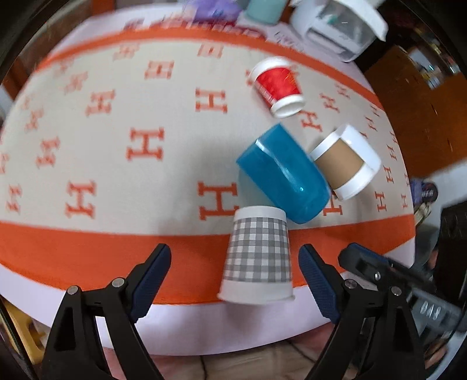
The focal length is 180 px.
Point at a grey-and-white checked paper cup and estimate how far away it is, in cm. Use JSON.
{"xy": [256, 276], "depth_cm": 13.2}
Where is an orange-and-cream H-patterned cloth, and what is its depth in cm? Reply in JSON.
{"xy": [124, 137], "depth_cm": 18.6}
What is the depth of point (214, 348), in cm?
15.9
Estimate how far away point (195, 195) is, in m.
0.195
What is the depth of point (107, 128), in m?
0.182
